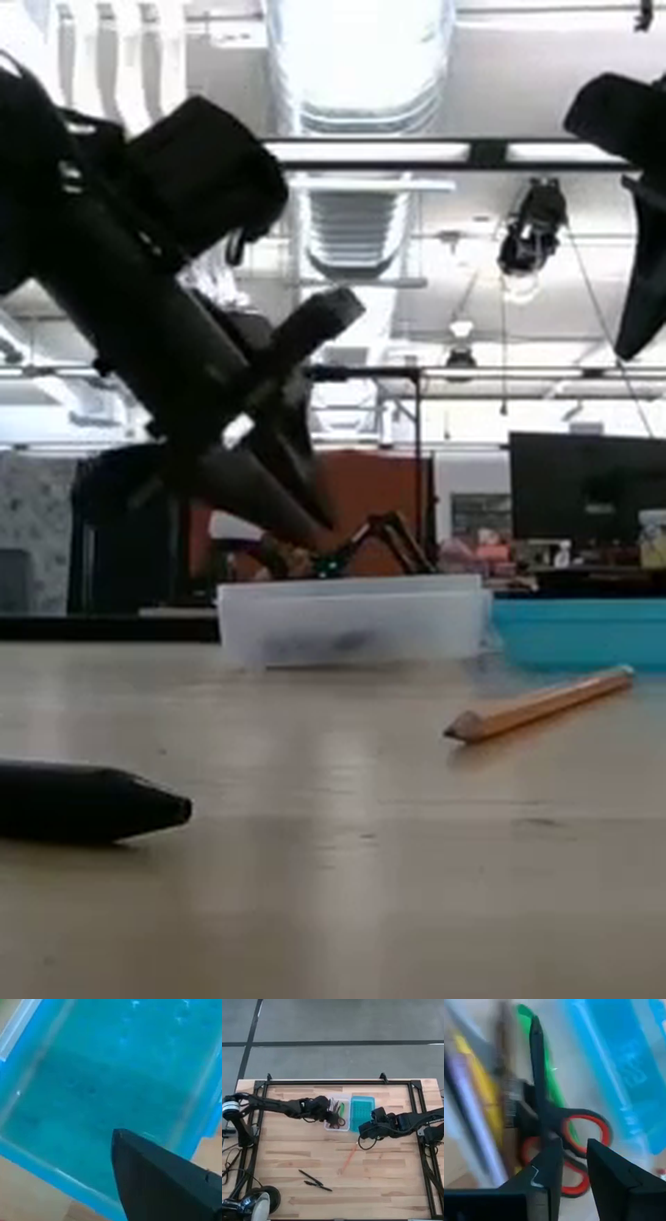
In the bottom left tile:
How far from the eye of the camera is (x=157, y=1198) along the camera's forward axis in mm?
84

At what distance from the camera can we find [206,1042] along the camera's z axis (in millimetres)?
273

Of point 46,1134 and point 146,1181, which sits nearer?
point 146,1181

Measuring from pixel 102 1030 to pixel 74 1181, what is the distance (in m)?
0.118

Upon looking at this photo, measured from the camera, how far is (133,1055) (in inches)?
10.59

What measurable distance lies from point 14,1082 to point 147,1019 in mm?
115

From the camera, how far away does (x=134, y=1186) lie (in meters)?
0.095

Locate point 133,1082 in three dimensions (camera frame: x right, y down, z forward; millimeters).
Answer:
(15, -20, 263)

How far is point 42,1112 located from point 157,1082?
0.284 feet

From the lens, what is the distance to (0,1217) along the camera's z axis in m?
0.235

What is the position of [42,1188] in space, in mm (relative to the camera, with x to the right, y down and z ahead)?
(-48, 56, 242)

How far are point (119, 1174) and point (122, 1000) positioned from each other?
0.679 ft

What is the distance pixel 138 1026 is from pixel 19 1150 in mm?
131

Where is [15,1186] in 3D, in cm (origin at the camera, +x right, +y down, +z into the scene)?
(-6.8, 5.5, 24.1)

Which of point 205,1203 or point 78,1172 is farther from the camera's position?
point 78,1172

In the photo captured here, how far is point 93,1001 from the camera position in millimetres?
281

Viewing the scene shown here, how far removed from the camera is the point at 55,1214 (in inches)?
9.36

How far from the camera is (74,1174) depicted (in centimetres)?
24.3

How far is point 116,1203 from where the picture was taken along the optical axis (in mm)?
237

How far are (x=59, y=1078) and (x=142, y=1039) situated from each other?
0.070 metres
